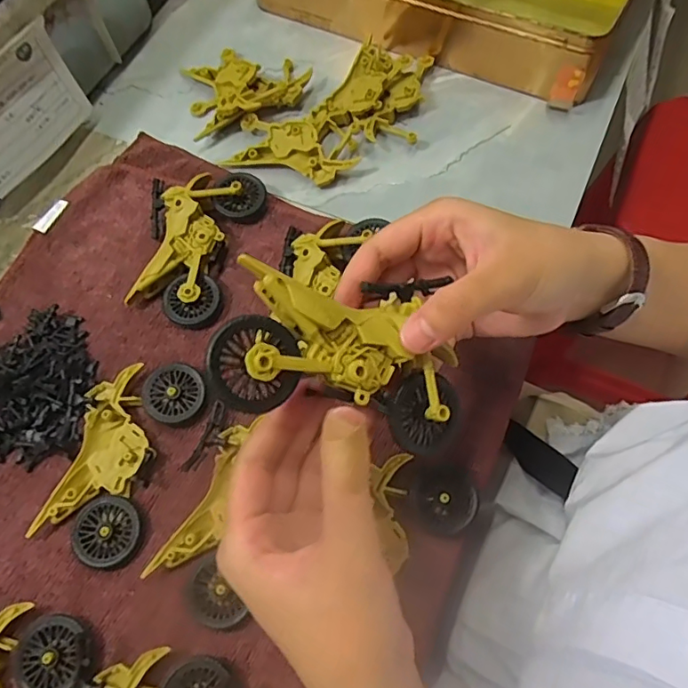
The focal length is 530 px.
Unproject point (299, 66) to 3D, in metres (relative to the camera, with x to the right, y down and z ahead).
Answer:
(-0.037, -0.229, 0.440)

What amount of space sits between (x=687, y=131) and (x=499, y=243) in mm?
696

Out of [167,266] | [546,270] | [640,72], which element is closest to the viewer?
[546,270]

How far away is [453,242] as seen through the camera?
0.816 ft

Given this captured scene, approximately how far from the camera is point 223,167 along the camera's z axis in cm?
40.2

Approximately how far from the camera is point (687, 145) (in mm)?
740

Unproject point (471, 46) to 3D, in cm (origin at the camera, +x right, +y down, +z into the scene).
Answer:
(9.7, -22.7, 40.8)

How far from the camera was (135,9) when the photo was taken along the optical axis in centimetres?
44.1

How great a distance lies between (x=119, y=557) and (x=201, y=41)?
0.410 meters

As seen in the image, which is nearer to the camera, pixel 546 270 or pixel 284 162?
pixel 546 270

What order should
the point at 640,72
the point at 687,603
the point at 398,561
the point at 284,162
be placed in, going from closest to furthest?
the point at 687,603 < the point at 398,561 < the point at 284,162 < the point at 640,72

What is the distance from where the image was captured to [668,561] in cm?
19.8

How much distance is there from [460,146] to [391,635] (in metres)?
0.336

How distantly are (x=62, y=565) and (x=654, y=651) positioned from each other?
0.282 metres

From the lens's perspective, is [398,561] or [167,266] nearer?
[398,561]

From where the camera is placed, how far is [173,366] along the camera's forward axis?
1.076 feet

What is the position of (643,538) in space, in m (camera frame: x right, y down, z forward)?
(0.118, 0.077, 0.211)

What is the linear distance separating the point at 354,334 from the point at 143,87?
0.344 metres

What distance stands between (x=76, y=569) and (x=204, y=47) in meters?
0.407

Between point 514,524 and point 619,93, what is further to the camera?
point 619,93

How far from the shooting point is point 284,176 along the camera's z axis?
396mm

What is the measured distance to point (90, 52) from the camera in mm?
415

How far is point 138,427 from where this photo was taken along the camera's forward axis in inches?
12.46
